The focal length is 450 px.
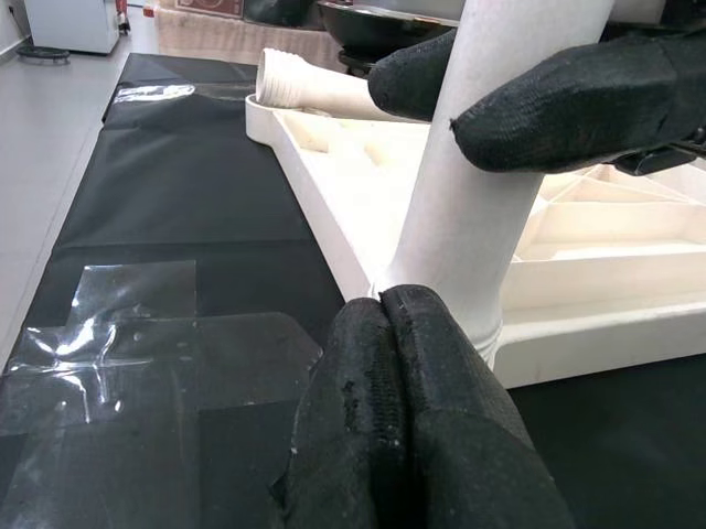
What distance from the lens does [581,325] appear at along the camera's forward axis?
200 millimetres

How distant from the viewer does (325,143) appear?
369 millimetres

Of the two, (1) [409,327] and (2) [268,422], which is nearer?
(1) [409,327]

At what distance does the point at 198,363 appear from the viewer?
7.52 inches

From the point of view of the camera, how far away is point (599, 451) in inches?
7.30

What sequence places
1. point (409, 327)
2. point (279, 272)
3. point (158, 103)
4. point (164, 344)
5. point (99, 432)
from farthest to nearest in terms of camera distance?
point (158, 103), point (279, 272), point (164, 344), point (99, 432), point (409, 327)

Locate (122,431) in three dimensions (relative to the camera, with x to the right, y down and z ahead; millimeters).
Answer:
(-84, 59, 159)

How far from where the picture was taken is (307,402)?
0.219ft

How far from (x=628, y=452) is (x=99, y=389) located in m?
0.21

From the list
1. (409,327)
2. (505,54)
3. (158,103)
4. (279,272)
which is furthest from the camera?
(158,103)

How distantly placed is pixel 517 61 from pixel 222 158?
307mm

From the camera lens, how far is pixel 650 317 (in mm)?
213

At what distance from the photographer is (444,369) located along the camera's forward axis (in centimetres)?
6.5

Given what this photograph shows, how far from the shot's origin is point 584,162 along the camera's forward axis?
9.3cm

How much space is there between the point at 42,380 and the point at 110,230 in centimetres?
11.4

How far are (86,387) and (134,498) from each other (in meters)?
0.05

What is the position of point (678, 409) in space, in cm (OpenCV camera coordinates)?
(15.1, 6.8, 21.2)

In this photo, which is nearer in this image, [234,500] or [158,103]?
[234,500]

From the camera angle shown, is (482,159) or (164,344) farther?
(164,344)

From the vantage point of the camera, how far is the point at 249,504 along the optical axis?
0.15 metres

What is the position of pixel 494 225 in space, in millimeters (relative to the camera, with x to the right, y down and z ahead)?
(36, -11, 121)

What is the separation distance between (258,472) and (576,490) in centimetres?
11.9

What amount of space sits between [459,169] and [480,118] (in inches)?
0.97
